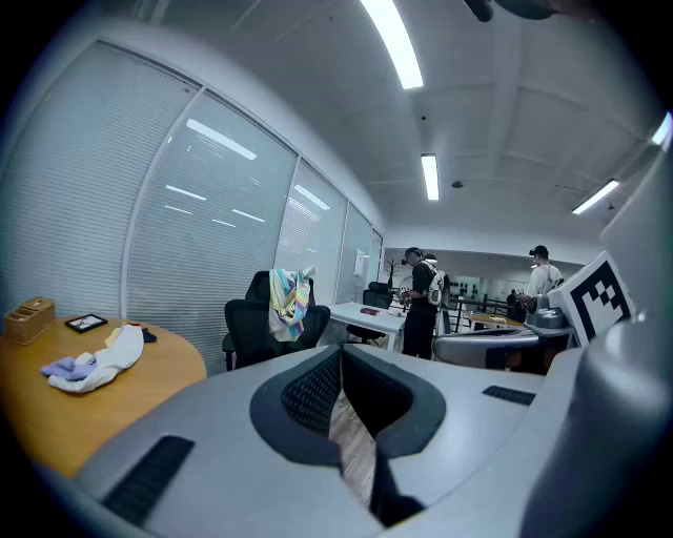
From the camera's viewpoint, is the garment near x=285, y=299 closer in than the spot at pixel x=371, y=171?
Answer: Yep
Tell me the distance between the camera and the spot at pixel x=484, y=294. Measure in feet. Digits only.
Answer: 9.3
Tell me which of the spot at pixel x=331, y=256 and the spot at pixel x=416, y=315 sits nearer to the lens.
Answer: spot at pixel x=416, y=315
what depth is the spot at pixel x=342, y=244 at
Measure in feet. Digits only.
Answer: 7.2
